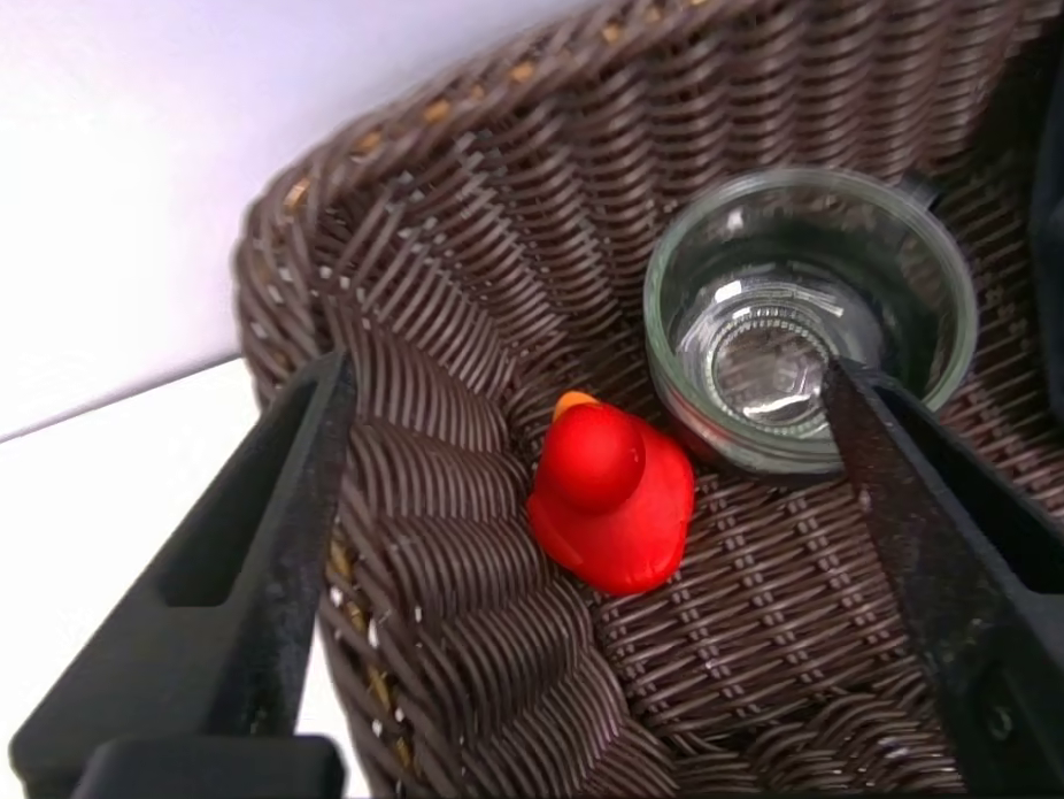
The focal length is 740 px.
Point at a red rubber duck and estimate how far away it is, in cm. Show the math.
Pixel: (609, 505)
Opposite edges: (586, 582), (639, 419)
Size in the image = √((639 - 586)² + (582 - 419)²) = 171 px
Actual size ≈ 4.5 cm
Depth = focal length × actual size / size in the image = 740 × 4.5 / 171 = 19.5 cm
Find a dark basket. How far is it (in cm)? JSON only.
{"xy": [446, 246], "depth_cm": 19.1}
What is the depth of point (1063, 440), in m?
0.208
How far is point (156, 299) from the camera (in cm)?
22.9
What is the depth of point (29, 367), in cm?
24.2
